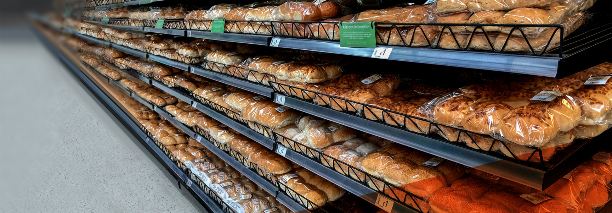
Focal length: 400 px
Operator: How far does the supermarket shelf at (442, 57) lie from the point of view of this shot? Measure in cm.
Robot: 103.5 cm.
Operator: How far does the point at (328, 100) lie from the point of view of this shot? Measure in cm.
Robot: 150.1 cm.
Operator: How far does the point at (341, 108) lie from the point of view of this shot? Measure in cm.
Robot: 145.0 cm.
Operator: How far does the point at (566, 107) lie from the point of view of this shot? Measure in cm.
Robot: 97.9 cm.
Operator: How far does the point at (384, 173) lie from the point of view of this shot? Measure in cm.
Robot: 132.7 cm.
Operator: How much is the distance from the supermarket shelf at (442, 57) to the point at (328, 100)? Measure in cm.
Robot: That's roughly 54.9 cm.
